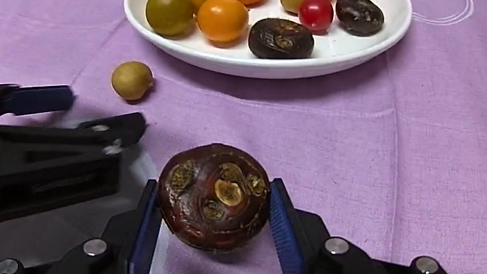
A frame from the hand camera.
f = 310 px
1. To grasp the small yellow-green fruit at 132,81, what opening width is needed? Measure in millimetres.
28 mm.
2. what depth is the dark brown fruit at 214,195 at
(1) 50 mm (2) 149 mm (3) 72 mm (4) 103 mm
(4)
3. What's the distance from my viewpoint to the purple cloth?
(1) 146 mm (2) 316 mm (3) 688 mm
(1)
